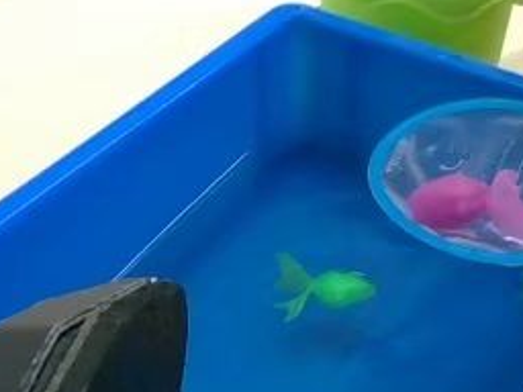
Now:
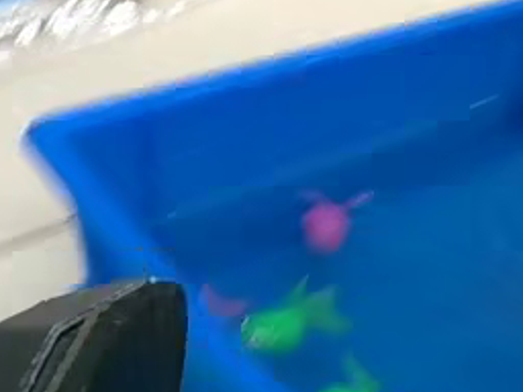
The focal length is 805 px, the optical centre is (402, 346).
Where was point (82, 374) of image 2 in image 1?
on the gripper
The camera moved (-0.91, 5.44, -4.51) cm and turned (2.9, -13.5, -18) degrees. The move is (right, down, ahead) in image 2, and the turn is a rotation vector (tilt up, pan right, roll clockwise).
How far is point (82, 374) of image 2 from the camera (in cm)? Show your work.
Match in image 1: it moves with the camera, so can't triangulate
Estimated depth ~ 6.7 cm
